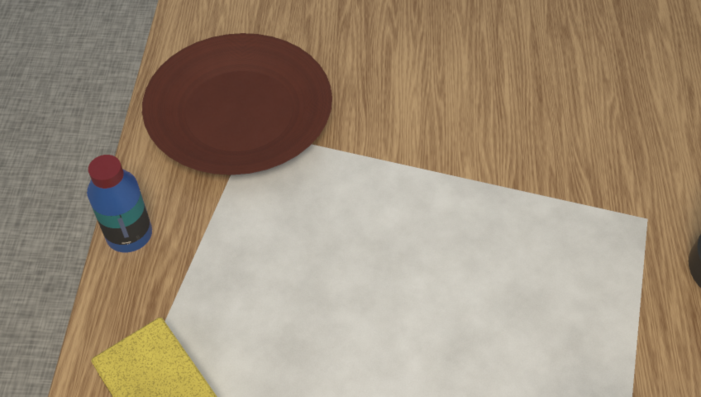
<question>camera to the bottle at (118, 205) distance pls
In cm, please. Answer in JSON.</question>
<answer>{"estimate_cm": 80.0}</answer>
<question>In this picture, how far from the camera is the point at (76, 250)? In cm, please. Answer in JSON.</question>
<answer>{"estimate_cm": 164.6}</answer>
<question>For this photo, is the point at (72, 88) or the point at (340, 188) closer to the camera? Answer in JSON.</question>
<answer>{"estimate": "point at (340, 188)"}</answer>
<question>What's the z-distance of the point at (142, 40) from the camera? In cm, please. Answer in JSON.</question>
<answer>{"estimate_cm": 198.4}</answer>
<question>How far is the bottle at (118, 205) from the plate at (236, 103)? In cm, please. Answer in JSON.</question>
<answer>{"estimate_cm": 22.8}</answer>
